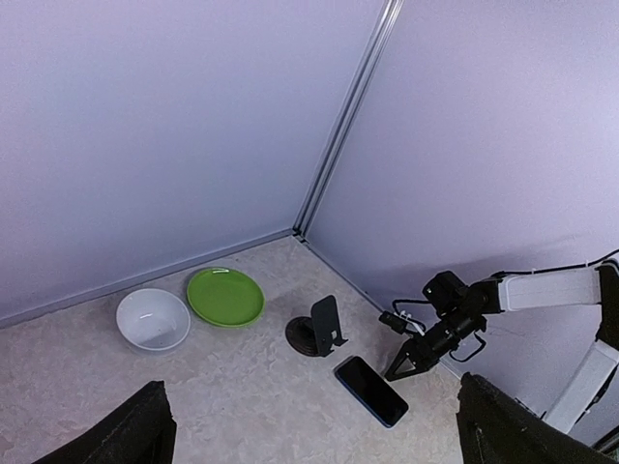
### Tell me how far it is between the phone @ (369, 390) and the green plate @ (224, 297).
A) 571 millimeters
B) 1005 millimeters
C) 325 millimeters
C

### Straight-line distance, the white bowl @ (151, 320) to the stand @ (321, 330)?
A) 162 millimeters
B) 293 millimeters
B

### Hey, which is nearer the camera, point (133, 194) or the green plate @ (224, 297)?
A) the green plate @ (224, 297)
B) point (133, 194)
B

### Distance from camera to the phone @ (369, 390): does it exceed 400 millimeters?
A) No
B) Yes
B

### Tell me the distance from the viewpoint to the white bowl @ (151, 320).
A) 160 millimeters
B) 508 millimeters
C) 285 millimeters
B

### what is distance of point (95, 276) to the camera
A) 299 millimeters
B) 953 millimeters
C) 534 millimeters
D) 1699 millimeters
C

